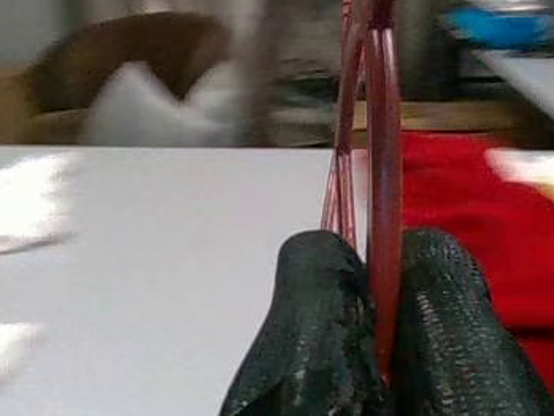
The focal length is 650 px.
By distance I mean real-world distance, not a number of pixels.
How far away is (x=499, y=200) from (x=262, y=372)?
0.405m

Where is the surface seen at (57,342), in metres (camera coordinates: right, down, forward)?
(-0.141, 0.087, 0.427)

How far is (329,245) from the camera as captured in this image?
0.273 ft

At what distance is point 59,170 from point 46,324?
12.89 inches

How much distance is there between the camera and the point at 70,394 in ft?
1.241

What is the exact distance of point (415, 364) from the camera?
6.7 cm

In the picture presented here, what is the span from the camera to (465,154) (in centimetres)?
56.9

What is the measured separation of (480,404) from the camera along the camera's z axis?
0.196 ft

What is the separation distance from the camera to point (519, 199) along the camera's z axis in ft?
1.413

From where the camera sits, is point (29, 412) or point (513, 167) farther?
point (513, 167)

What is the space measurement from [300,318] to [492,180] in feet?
1.532

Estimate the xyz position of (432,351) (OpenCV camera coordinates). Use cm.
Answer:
(1.6, 1.5, 6.6)

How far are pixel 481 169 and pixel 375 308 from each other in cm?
47.9

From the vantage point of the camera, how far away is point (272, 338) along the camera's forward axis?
70mm

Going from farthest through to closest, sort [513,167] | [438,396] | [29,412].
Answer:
[513,167], [29,412], [438,396]

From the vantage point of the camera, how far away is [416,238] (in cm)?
8.6

